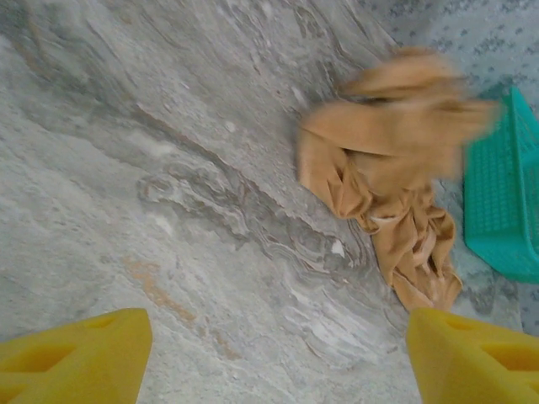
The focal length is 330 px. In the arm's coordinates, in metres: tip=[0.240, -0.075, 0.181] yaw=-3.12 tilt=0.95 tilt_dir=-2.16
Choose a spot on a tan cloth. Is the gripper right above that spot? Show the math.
Tan cloth: at (369, 159)
Going straight down, the gripper lands at: (119, 311)
Gap right in the image ≈ 0.221 m
Gap up in the image ≈ 0.153 m
Image right, in the arm's axes = (cos(yaw), sin(yaw)) = (cos(-3.12), sin(-3.12)) = (-1.000, -0.022)
Image up, in the arm's axes = (-sin(yaw), cos(yaw)) = (0.022, -1.000)
Move = gap right × image right + gap up × image up = 0.221 × (-1.000, -0.022) + 0.153 × (0.022, -1.000) = (-0.218, -0.158) m
Target = tip + move = (0.240, -0.075) + (-0.218, -0.158) = (0.022, -0.233) m
Length of the move = √((-0.218)² + (-0.158)²) = 0.269 m
Lined up (within 0.02 m)? 0.269 ≥ 0.02, so no
